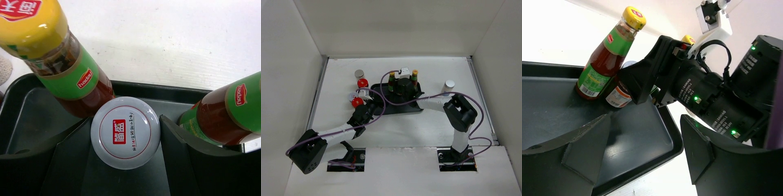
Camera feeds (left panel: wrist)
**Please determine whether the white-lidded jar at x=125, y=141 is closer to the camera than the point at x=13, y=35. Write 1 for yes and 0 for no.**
0

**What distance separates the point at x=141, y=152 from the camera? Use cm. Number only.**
13

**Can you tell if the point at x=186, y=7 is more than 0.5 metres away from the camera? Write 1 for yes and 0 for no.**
0

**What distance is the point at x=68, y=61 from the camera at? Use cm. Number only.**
9

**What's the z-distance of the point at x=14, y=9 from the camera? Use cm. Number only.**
7

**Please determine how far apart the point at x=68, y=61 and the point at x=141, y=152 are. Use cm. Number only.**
9

